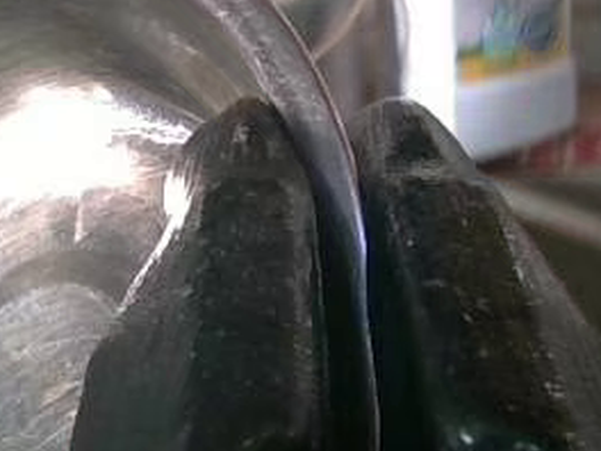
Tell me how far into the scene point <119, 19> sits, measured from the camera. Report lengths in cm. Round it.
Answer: 14 centimetres.
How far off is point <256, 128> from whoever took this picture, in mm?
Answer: 86 millimetres.
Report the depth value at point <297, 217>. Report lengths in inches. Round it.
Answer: 3 inches.
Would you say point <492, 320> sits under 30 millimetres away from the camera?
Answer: No.
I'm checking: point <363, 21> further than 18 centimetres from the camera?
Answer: Yes.
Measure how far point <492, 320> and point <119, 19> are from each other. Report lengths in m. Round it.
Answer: 0.09 metres.
